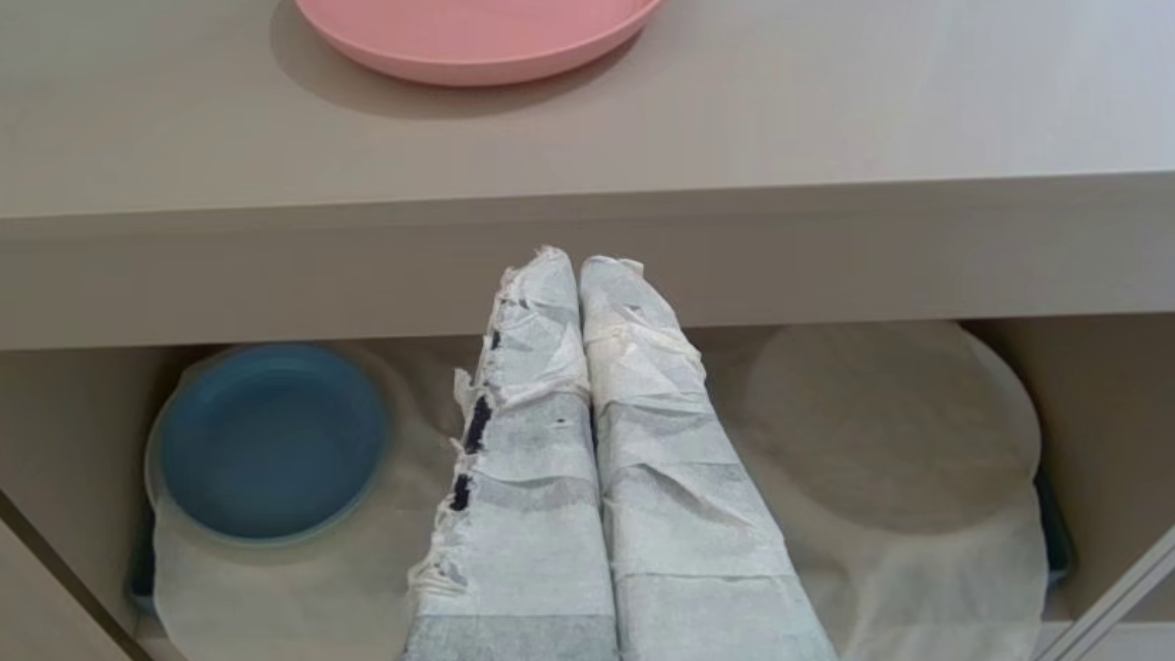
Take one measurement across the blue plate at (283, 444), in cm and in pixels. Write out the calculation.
Actual size ≈ 19.9 cm
Edge pixels: (162, 444), (386, 444)
Size in pixels = 386 − 162 = 224 px
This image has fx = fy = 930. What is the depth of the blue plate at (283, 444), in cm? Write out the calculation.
Depth = focal length × actual size / size in pixels = 930 × 19.9 / 224 = 82.6 cm
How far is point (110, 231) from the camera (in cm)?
41.5
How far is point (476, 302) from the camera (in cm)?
45.0
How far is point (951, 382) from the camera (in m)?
0.829
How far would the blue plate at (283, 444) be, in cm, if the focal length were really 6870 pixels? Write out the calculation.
Depth = focal length × actual size / size in pixels = 6870 × 19.9 / 224 = 610.3 cm
